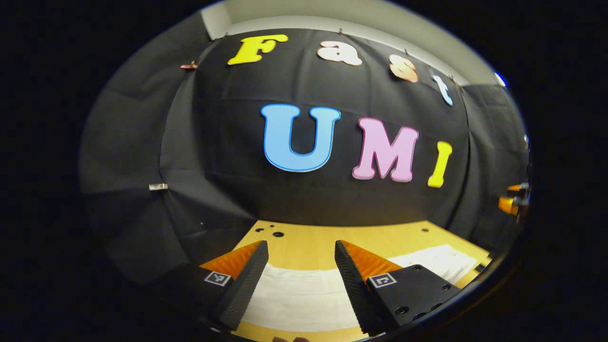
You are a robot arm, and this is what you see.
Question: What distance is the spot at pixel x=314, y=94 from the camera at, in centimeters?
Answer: 57.8

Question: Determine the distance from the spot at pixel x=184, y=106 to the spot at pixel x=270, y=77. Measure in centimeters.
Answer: 47.9

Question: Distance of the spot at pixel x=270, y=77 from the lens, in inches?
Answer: 21.9

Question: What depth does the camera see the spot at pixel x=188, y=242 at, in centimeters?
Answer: 48.8

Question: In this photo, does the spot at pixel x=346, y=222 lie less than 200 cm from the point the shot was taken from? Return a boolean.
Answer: True

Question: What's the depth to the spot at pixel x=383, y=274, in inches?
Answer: 2.6

